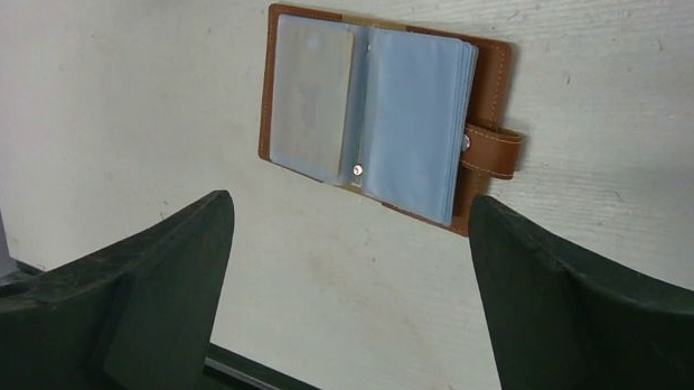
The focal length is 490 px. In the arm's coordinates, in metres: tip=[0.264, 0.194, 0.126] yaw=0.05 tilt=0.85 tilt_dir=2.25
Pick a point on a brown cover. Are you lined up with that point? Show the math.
Brown cover: at (489, 159)
Spot straight below the gripper: (475, 140)
Error right in the image ≈ 0.008 m
Error up in the image ≈ -0.008 m
Image right, in the arm's axes = (cos(yaw), sin(yaw)) = (cos(0.05), sin(0.05)) = (0.999, 0.050)
Image up, in the arm's axes = (-sin(yaw), cos(yaw)) = (-0.050, 0.999)
Move = error right × image right + error up × image up = 0.008 × (0.999, 0.050) + (-0.008) × (-0.050, 0.999) = (0.008, -0.008) m
New position = tip + move = (0.264, 0.194) + (0.008, -0.008) = (0.272, 0.186) m
Distance to move = √(0.008² + (-0.008)²) = 0.011 m
Lined up (within 0.02 m)? 0.011 < 0.02, so yes
